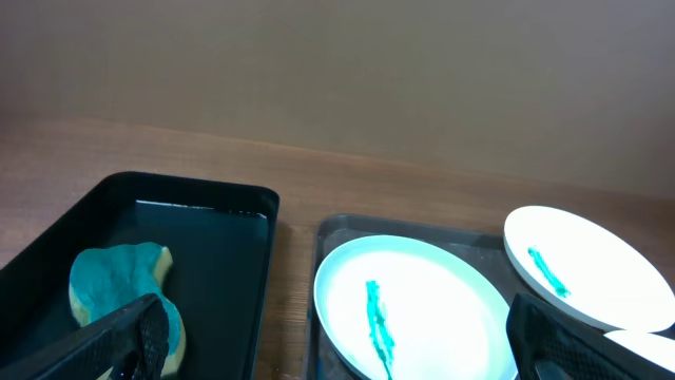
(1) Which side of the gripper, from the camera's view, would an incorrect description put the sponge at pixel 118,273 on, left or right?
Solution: Right
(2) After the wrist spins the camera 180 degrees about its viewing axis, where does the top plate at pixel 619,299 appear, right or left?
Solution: Left
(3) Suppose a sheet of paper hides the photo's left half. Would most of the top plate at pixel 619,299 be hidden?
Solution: No
